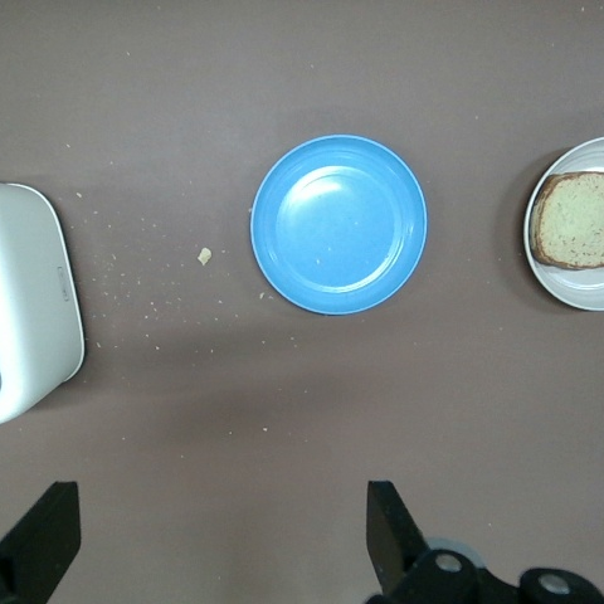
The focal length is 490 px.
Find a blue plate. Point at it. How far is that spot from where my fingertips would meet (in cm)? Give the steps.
Where the fingertips would meet: pixel (225, 491), depth ≈ 16.4 cm
Blue plate: pixel (340, 217), depth ≈ 56.0 cm
Ahead = object depth − fingertip depth = 56.0 − 16.4 = 39.6 cm
Right of the fingertips ≈ 10.7 cm
Down from the fingertips ≈ -16.6 cm
Total distance = √(ahead² + right² + down²) = √(39.6² + 10.7² + (-16.6)²) = 44.3 cm
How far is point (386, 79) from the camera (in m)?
0.544
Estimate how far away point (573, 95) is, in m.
0.552
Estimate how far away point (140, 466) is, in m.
0.613
